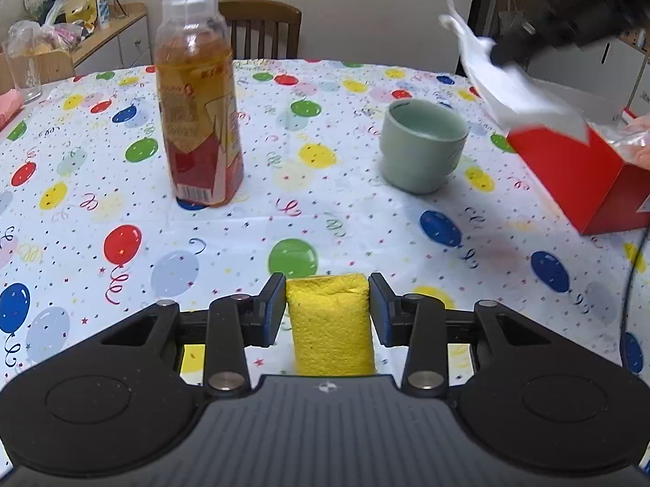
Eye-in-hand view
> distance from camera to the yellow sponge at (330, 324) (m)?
0.13
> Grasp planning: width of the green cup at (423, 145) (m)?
0.08
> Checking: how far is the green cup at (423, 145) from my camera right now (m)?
0.29
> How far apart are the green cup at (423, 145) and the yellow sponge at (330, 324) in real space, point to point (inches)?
8
